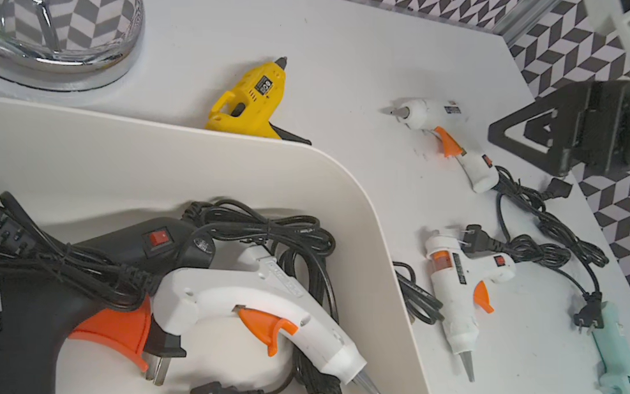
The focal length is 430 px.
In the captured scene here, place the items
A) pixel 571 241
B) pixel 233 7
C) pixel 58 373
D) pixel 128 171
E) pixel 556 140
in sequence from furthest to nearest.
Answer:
pixel 571 241
pixel 233 7
pixel 556 140
pixel 128 171
pixel 58 373

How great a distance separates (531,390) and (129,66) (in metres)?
0.46

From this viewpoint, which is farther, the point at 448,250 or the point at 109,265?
the point at 448,250

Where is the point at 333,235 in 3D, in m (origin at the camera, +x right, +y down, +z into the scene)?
(0.011, 0.028, 0.316)

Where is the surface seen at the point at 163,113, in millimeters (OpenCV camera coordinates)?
(-121, -61, 339)

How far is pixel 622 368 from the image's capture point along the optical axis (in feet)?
1.68

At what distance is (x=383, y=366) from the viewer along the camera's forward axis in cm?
27.3

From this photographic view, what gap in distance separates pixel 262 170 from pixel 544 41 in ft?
2.21

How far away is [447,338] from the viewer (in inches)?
16.25

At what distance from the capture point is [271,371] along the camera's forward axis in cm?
28.1

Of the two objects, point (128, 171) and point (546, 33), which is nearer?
point (128, 171)

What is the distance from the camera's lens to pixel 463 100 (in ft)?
2.11

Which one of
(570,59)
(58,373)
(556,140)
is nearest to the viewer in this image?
(58,373)

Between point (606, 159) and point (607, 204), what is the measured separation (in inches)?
16.92

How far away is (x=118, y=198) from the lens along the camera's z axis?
25.6 centimetres

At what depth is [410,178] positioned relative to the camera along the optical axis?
1.633 feet

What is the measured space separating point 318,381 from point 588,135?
280mm

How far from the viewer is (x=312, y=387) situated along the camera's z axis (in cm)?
27.3

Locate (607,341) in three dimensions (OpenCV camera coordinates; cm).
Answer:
(32.3, 15.8, 53.6)

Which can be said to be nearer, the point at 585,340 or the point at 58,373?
the point at 58,373

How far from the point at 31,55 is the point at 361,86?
34.4 centimetres

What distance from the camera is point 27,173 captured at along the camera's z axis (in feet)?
0.70

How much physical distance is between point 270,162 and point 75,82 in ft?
0.49
